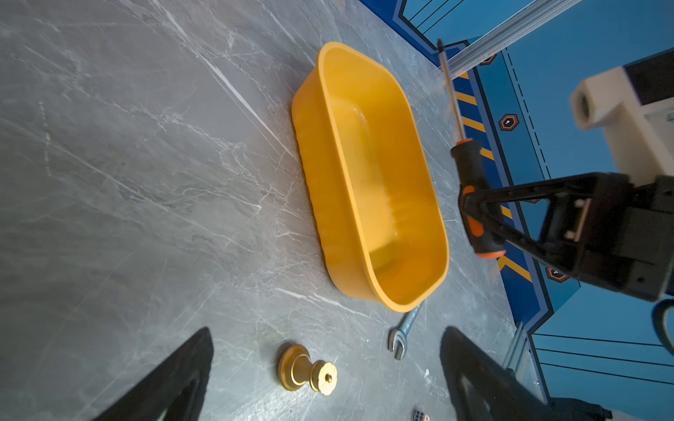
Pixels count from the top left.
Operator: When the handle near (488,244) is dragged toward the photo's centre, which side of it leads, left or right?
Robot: left
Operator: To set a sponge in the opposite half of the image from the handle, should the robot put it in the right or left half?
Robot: left
